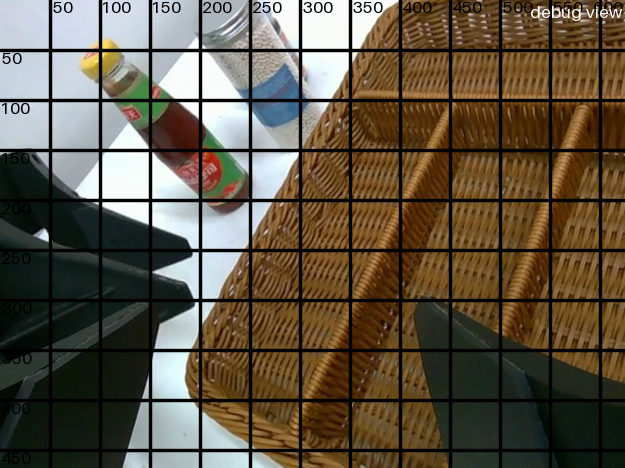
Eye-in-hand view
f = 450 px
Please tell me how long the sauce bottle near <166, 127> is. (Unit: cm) around 19.0 cm
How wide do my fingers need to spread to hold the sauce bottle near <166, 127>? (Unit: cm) around 4.5 cm
